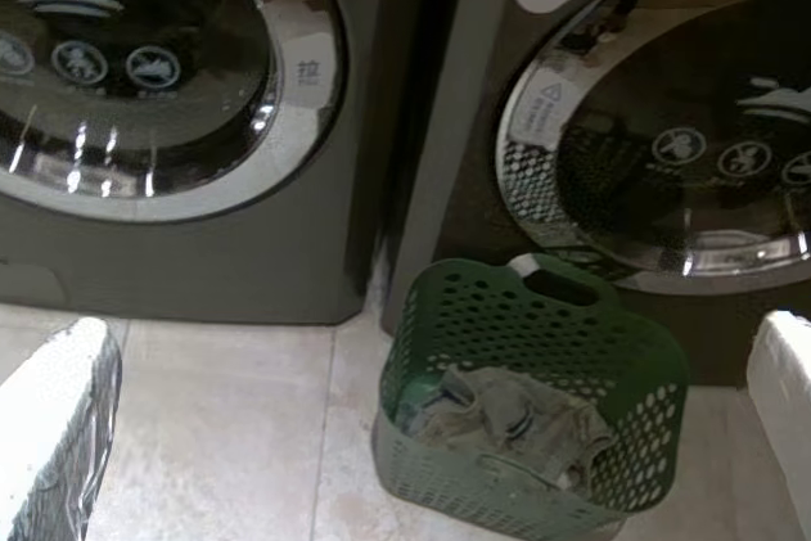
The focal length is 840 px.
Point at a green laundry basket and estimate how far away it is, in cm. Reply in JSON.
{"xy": [523, 316], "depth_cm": 117.4}
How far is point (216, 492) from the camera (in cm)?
126.4
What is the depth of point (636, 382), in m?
1.189
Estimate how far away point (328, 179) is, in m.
1.039
